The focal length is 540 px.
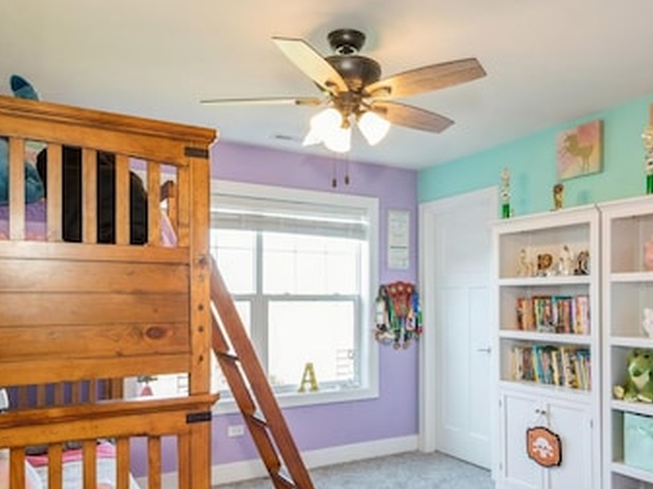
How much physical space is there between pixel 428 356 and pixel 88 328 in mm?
3544

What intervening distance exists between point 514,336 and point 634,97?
61.9 inches

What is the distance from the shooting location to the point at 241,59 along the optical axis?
2.72 meters

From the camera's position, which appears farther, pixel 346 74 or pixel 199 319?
pixel 346 74

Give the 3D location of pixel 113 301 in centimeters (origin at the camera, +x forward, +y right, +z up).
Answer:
(158, -60, -17)

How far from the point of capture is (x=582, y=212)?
119 inches

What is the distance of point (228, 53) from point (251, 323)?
2083 millimetres

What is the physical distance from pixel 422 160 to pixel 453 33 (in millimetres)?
2120

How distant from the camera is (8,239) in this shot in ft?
4.85

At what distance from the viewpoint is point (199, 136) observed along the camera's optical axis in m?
1.75

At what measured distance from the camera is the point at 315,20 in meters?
2.34

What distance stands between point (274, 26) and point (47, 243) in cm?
137

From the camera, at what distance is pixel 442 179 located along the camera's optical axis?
4.62 meters

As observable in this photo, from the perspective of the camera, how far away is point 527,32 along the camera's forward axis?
7.85ft

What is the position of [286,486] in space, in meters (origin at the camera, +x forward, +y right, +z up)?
(2.34, -0.18, -1.09)

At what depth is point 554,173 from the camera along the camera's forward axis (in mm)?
3594

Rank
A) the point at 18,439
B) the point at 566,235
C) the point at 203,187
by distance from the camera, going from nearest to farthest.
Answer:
1. the point at 18,439
2. the point at 203,187
3. the point at 566,235

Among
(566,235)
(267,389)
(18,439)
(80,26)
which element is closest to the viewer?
(18,439)

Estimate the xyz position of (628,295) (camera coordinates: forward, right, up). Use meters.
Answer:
(2.97, 1.72, -0.30)

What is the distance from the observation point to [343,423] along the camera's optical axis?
4.31m

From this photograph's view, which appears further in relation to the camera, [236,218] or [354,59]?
[236,218]

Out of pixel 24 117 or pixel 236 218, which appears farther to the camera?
pixel 236 218

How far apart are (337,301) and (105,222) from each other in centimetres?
300
